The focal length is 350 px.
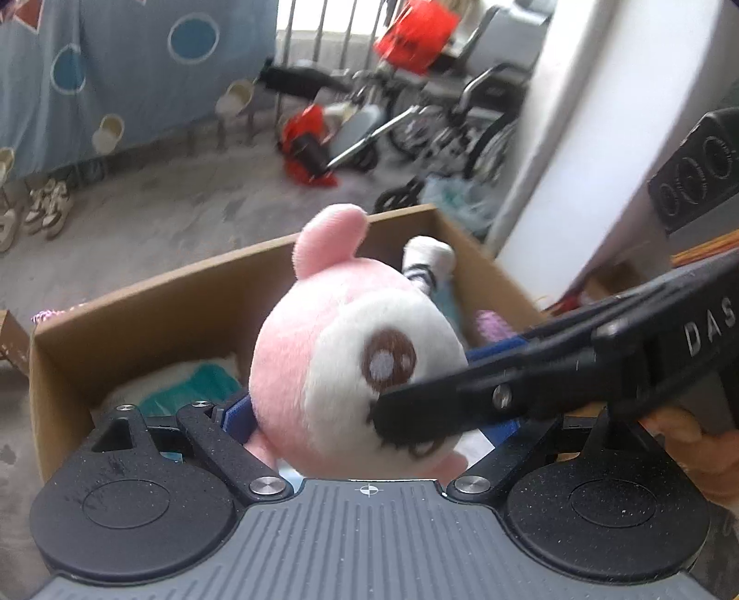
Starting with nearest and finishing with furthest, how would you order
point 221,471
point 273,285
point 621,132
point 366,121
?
point 221,471, point 273,285, point 621,132, point 366,121

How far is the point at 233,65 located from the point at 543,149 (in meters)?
1.207

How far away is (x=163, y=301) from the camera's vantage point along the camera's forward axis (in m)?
0.226

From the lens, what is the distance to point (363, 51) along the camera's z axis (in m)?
1.347

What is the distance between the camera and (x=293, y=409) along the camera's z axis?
10.7 centimetres

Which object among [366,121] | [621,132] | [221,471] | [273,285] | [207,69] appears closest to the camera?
[221,471]

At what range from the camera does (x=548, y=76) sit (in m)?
0.731

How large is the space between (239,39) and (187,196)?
0.682 m

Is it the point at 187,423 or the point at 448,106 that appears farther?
the point at 448,106

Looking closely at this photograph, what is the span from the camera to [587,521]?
4.4cm

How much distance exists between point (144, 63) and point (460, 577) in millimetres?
1541

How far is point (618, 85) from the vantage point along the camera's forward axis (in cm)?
57.0

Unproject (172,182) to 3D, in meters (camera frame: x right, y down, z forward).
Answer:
(-0.814, -0.504, 1.188)

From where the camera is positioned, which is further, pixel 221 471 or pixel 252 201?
pixel 252 201

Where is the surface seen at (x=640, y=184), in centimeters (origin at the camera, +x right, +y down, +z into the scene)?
(68.1, -30.7, 64.1)

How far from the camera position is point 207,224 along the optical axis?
1.065 metres

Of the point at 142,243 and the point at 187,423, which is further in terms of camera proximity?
the point at 142,243

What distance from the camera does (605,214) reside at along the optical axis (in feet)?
2.480

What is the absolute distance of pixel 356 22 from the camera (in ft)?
3.991

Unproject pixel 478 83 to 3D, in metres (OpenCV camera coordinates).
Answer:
(0.333, -0.689, 0.881)

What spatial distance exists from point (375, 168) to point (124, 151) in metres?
1.157

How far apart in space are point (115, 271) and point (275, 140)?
3.240ft

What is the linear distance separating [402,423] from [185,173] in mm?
1507
